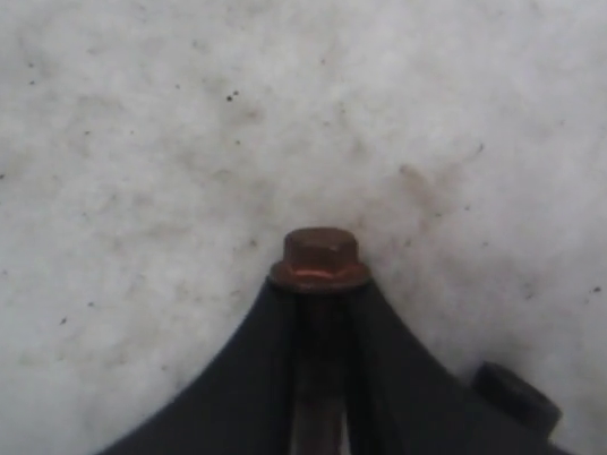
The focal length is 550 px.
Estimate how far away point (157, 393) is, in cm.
12.2
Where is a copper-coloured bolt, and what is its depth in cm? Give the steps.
Pixel: (319, 259)
Edges: (280, 260), (360, 260)
Apparent span = 360 − 280 = 80 px
Real span ≈ 1.7 cm
Distance = focal length × real span ÷ apparent span = 550 × 1.7 ÷ 80 = 11.7 cm
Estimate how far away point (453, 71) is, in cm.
12.4
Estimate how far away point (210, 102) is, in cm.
12.1
